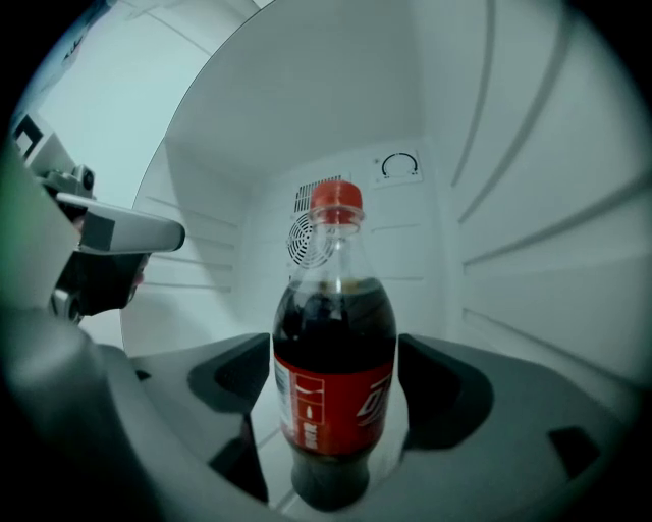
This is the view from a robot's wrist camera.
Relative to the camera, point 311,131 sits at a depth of 17.3 cm.
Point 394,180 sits 17.1 cm from the camera.
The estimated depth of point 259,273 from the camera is 25.7 cm.
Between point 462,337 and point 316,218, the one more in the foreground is point 316,218.
